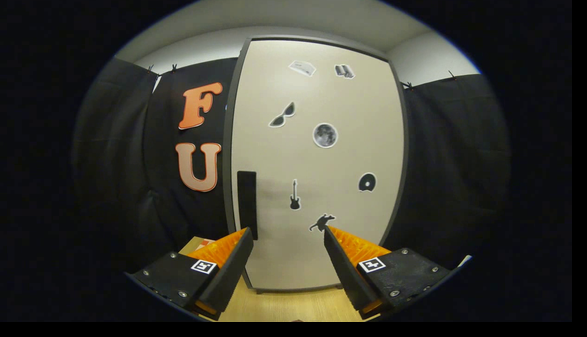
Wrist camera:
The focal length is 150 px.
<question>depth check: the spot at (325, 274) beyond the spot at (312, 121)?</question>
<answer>yes</answer>
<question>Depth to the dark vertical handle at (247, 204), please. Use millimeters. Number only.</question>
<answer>249</answer>
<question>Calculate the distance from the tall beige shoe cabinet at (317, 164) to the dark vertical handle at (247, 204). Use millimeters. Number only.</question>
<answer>145</answer>
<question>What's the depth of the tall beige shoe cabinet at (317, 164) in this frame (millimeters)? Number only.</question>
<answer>258</answer>
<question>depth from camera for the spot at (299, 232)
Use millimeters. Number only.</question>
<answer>269</answer>
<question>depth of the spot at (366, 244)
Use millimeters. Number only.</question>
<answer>92</answer>
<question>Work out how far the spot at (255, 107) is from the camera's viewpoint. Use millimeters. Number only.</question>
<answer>243</answer>
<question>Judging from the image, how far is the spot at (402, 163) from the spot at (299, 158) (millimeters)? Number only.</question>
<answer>236</answer>
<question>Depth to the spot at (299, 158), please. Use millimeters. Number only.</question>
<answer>255</answer>
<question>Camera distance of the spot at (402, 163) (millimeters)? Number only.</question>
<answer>266</answer>
